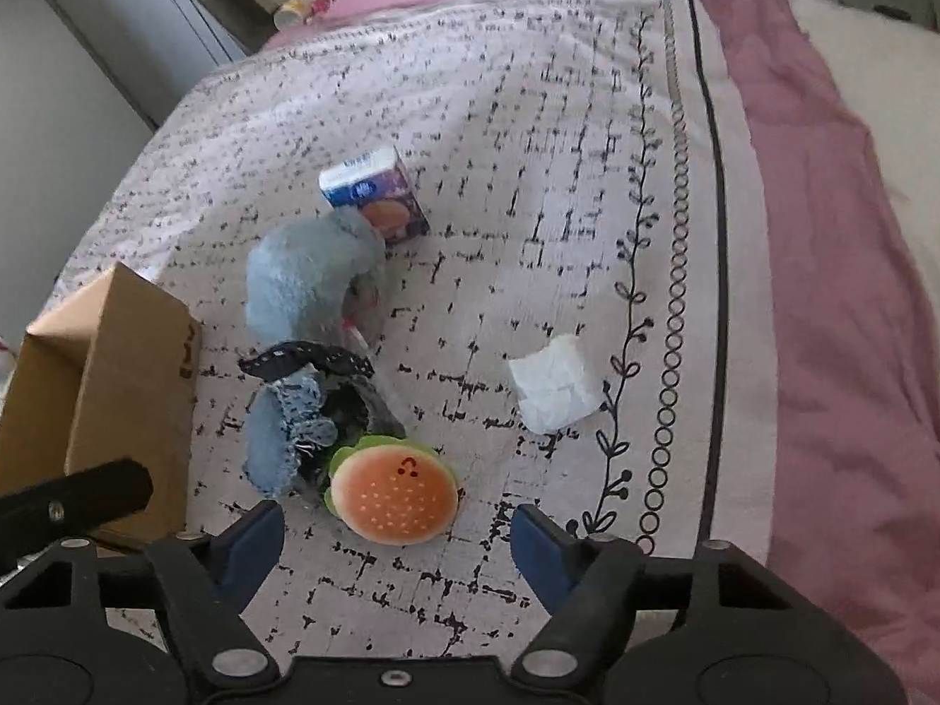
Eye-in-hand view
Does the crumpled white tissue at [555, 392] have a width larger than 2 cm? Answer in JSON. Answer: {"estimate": true}
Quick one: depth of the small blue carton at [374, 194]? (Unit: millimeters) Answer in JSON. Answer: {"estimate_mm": 318}
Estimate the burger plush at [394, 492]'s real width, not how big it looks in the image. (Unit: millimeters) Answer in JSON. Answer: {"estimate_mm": 61}
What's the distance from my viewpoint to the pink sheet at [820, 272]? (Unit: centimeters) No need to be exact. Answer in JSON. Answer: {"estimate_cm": 23}
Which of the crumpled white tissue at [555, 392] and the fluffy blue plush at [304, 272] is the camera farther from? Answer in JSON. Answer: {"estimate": "fluffy blue plush"}
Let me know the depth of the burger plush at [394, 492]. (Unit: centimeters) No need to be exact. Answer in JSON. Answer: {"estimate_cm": 23}
